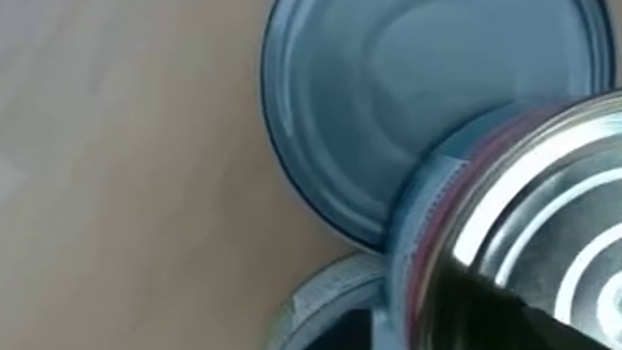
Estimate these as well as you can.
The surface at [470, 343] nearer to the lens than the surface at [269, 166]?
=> Yes
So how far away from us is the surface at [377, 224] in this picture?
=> Around 5.5 inches
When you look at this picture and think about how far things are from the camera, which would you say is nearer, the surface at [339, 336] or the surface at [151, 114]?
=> The surface at [339, 336]
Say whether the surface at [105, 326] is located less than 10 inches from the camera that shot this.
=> Yes
